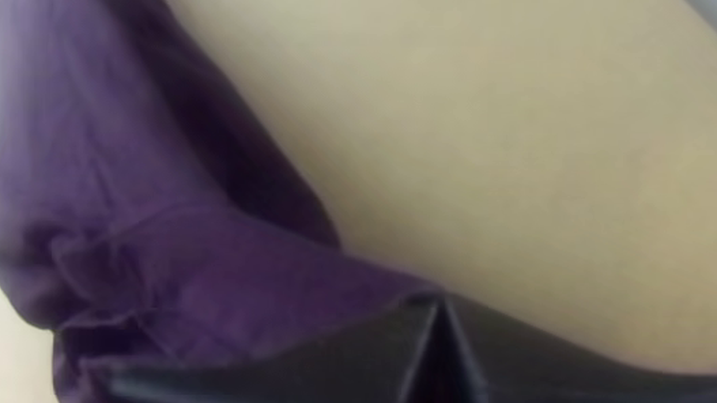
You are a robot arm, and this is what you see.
How far back from the lens is the surface at column 699, row 297?
Answer: 18.5 cm
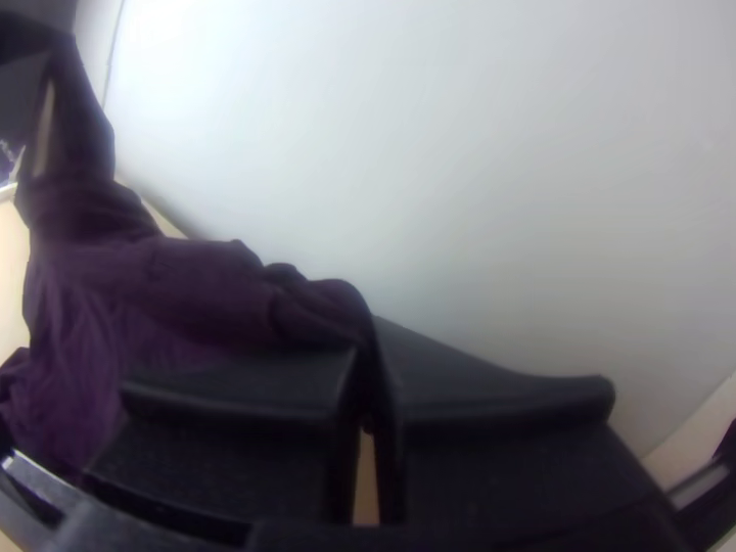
How far back from the lens is the surface at column 284, row 153?
Answer: 60.3 cm
